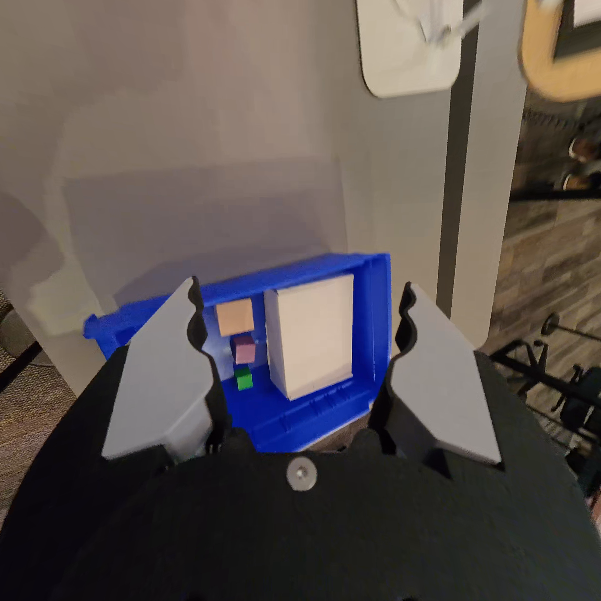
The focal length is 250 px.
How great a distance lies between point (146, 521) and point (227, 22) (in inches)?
14.16

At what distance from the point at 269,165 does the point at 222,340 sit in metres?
0.222

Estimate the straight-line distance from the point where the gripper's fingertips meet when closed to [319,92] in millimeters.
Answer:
265

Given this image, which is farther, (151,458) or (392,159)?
(392,159)

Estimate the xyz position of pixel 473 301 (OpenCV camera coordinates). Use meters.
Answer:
(0.381, 0.002, 0.554)

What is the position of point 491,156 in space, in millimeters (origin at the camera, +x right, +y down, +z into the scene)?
(335, -252, 443)

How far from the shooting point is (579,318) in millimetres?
2789

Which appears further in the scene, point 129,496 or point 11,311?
point 11,311

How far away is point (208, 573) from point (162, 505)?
0.045ft

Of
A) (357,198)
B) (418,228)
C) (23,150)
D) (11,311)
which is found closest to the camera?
(23,150)

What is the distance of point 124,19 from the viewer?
0.209m

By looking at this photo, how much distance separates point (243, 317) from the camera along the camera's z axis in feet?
0.950

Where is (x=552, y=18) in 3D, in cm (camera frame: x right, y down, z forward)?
(19.0, -21.2, 19.0)

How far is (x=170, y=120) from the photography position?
0.791 ft

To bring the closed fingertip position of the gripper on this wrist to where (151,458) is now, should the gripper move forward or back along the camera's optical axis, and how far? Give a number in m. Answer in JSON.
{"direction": "back", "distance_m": 0.097}

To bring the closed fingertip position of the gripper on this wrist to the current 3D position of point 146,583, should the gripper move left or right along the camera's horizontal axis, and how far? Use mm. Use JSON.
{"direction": "left", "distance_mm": 24}

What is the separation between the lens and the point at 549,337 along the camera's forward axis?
2.599 m

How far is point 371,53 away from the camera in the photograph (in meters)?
0.300

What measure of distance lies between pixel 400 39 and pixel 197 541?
468 millimetres

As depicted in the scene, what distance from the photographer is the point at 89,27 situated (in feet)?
0.663

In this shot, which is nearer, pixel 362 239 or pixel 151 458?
pixel 151 458

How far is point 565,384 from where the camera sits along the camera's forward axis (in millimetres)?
1780

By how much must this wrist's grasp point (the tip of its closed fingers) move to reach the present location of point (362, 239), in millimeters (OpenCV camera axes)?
(92, -76, 226)

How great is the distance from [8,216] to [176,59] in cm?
20.2

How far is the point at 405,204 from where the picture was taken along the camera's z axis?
15.51 inches

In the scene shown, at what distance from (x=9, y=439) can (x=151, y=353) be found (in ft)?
4.260

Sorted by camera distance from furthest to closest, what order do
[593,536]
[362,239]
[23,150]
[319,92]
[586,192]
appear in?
[586,192] > [362,239] > [319,92] > [23,150] > [593,536]
